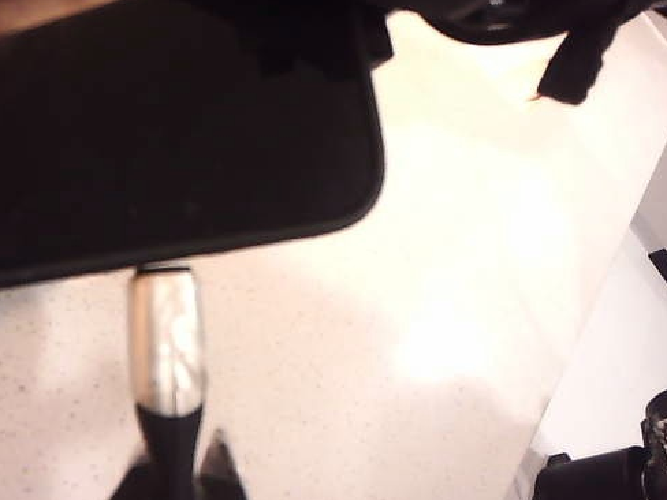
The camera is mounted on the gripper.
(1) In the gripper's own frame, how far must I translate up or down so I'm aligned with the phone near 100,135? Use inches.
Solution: 2 in up
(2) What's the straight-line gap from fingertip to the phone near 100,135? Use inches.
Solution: 2 in
